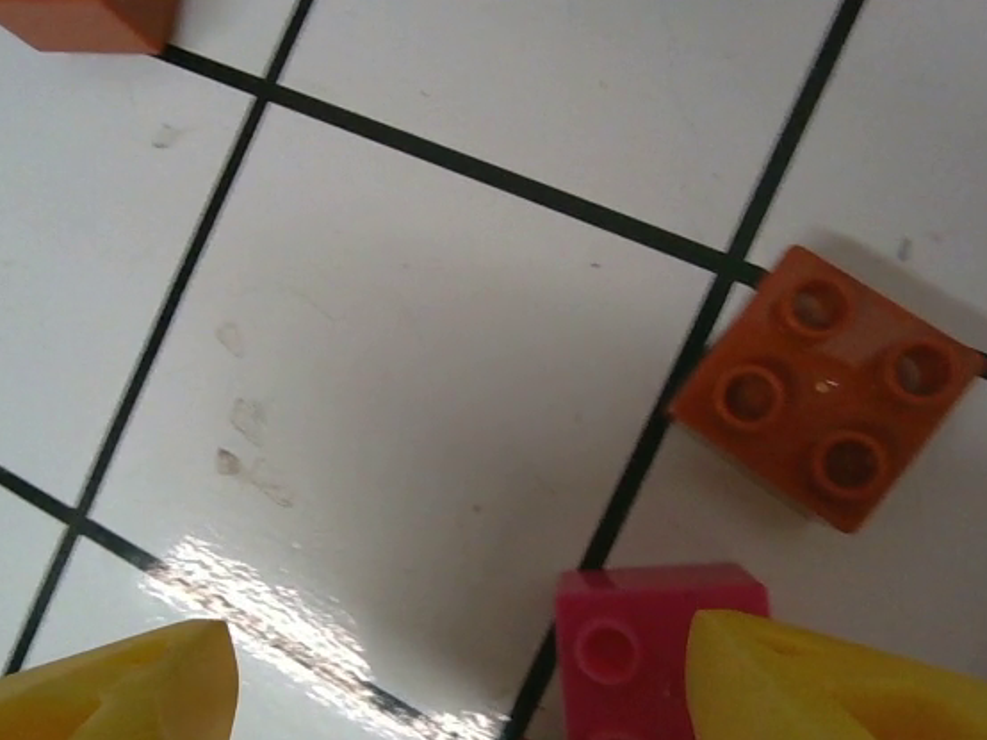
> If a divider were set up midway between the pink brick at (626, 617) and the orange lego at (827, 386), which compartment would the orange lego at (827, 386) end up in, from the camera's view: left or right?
right
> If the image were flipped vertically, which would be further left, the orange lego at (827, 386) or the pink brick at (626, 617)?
the pink brick
